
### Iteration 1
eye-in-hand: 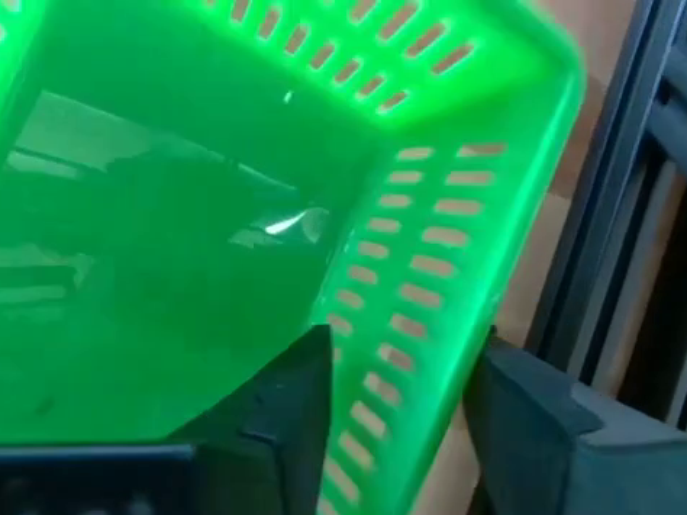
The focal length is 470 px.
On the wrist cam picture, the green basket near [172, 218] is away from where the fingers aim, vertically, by 2.6 cm up.

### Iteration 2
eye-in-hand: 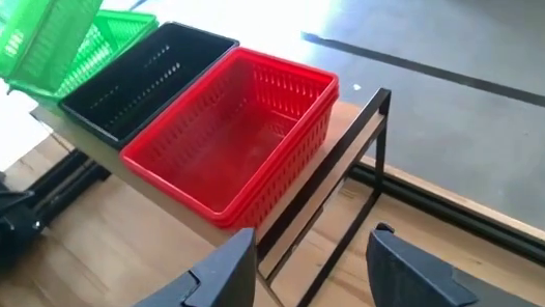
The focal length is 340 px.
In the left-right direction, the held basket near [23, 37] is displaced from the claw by 27.9 cm to the left.
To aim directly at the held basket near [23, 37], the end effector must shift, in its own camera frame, up.

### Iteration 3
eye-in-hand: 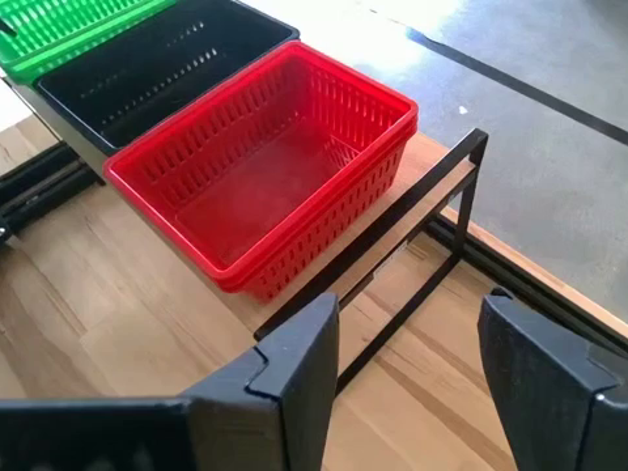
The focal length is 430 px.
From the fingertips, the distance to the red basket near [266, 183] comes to 22.3 cm.

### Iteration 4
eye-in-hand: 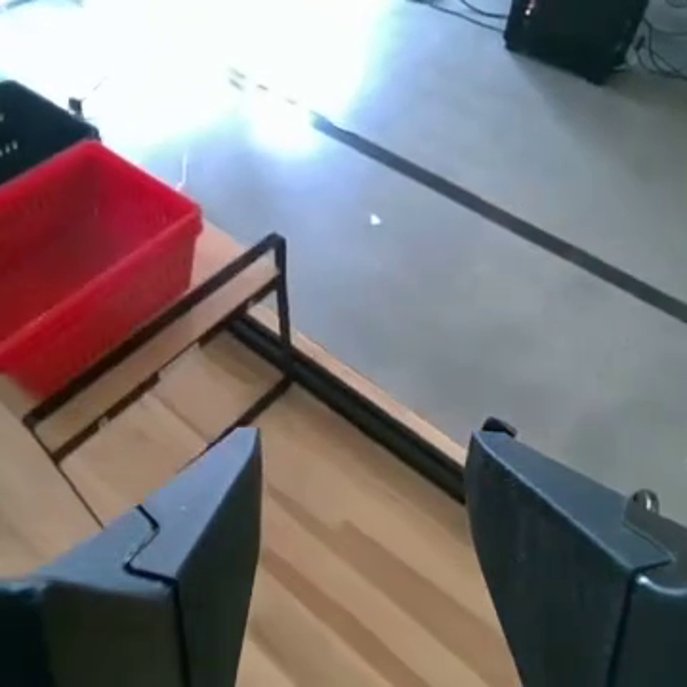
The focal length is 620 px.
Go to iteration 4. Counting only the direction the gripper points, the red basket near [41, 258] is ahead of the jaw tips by 33.5 cm.
